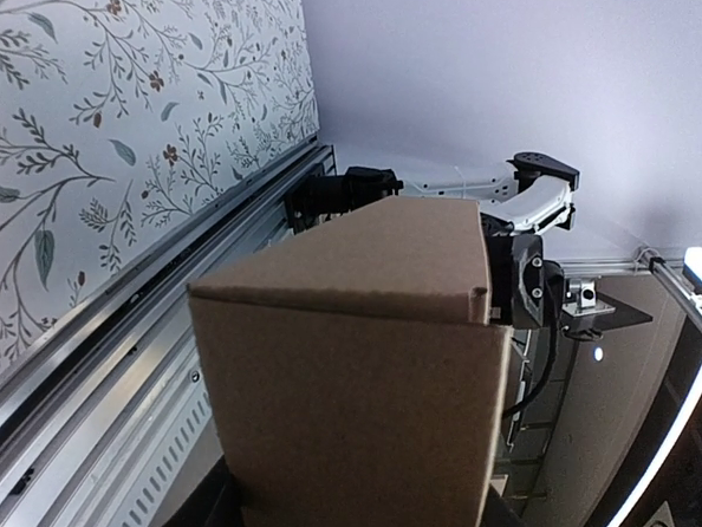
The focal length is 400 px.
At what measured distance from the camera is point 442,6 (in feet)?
2.104

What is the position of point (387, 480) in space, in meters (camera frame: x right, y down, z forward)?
(0.006, 0.037, 0.062)

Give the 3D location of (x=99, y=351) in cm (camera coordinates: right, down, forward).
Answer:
(-16.4, 5.8, 22.5)

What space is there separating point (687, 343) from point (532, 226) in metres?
2.796

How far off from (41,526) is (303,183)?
1.789ft

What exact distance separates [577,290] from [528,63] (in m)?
0.517

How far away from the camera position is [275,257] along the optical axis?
0.251ft

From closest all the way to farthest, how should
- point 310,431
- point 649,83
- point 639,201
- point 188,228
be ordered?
point 310,431 < point 188,228 < point 649,83 < point 639,201

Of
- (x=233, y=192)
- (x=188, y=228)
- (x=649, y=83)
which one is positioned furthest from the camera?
(x=649, y=83)

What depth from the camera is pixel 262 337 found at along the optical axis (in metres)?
0.060

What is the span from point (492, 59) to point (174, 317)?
70.1 centimetres

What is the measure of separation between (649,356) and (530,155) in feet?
9.738

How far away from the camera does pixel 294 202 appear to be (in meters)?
0.570

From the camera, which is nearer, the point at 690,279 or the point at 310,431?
the point at 310,431

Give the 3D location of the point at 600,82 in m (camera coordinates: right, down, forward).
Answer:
(0.501, -0.360, 0.643)

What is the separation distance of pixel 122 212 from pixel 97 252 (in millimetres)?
37

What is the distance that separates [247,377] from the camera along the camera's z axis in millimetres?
63

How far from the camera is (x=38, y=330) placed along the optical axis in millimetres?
176

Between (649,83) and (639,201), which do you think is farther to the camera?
(639,201)

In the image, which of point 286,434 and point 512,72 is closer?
point 286,434

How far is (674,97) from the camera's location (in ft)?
2.011

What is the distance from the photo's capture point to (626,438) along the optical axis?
2716 millimetres

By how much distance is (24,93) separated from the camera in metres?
0.158
